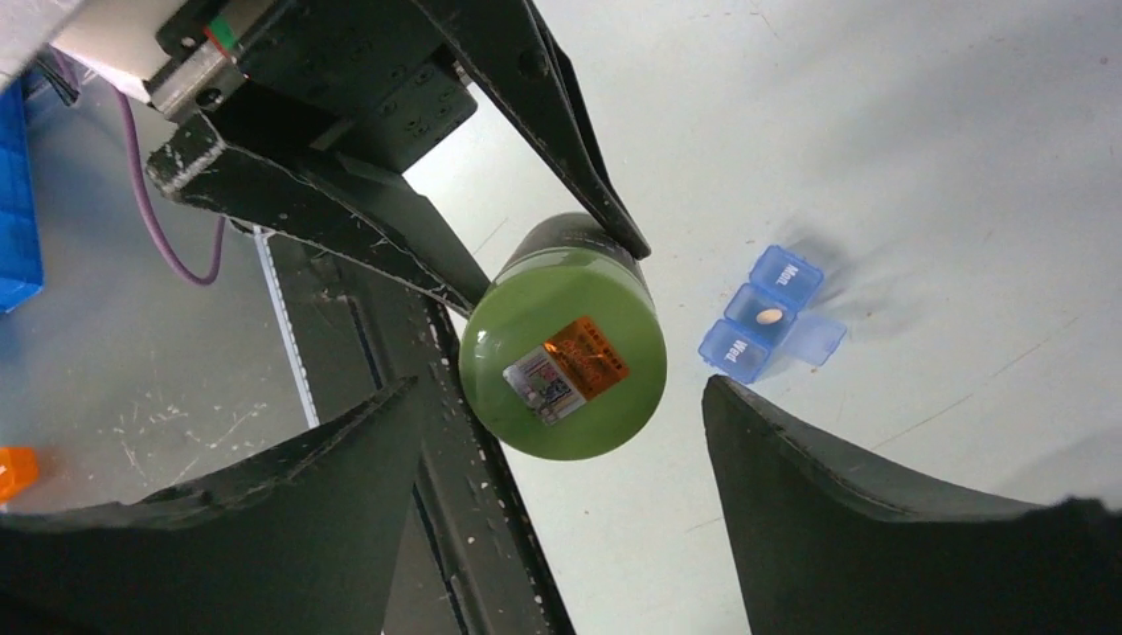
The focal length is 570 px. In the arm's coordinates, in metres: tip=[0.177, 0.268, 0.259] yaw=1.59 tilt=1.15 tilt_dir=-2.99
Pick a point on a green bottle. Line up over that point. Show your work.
Green bottle: at (562, 349)
Where the gripper would land: (563, 385)
Gap right in the picture ~ 0.005 m
Gap up in the picture ~ 0.006 m
Picture right, in the arm's axes = (cos(yaw), sin(yaw)) = (cos(1.59), sin(1.59)) = (-0.019, 1.000)
Picture up, in the arm's axes = (-sin(yaw), cos(yaw)) = (-1.000, -0.019)
Move = gap right * picture right + gap up * picture up = 0.005 * (-0.019, 1.000) + 0.006 * (-1.000, -0.019) = (-0.006, 0.005) m
Target = tip + move = (0.177, 0.268) + (-0.006, 0.005) = (0.171, 0.273) m
Length of the move = sqrt((-0.006)**2 + 0.005**2) = 0.008 m
Lined up already (within 0.02 m)? 0.008 < 0.02, so yes
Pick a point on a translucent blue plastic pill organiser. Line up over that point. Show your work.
Translucent blue plastic pill organiser: at (765, 330)
Where the gripper would land: (563, 385)
Gap right in the picture ~ 0.066 m
Gap up in the picture ~ 0.061 m
Picture right, in the arm's axes = (cos(yaw), sin(yaw)) = (cos(1.59), sin(1.59)) = (-0.019, 1.000)
Picture up, in the arm's axes = (-sin(yaw), cos(yaw)) = (-1.000, -0.019)
Move = gap right * picture right + gap up * picture up = 0.066 * (-0.019, 1.000) + 0.061 * (-1.000, -0.019) = (-0.062, 0.065) m
Target = tip + move = (0.177, 0.268) + (-0.062, 0.065) = (0.115, 0.333) m
Length of the move = sqrt((-0.062)**2 + 0.065**2) = 0.090 m
Lined up already (within 0.02 m)? 0.090 >= 0.02, so no
